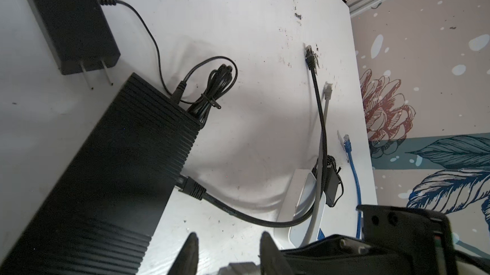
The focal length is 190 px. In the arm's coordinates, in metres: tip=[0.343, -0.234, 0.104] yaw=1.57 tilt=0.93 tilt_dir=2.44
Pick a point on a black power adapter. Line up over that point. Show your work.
Black power adapter: pixel (69, 21)
Spot straight below the gripper: (156, 213)
Offset right in the picture ≈ -0.071 m
Offset up in the picture ≈ 0.118 m
Picture right, in the arm's axes = (cos(yaw), sin(yaw)) = (cos(1.57), sin(1.57)) = (0.001, 1.000)
Picture up, in the arm's axes = (-sin(yaw), cos(yaw)) = (-1.000, 0.001)
Move = offset right · picture right + offset up · picture up = -0.071 · (0.001, 1.000) + 0.118 · (-1.000, 0.001) = (-0.118, -0.071) m
Target = tip + move = (0.343, -0.234) + (-0.118, -0.071) = (0.225, -0.305) m
Distance to move = √((-0.118)² + (-0.071)²) = 0.138 m
Lined up before moving (within 0.02 m)? 0.138 ≥ 0.02, so no
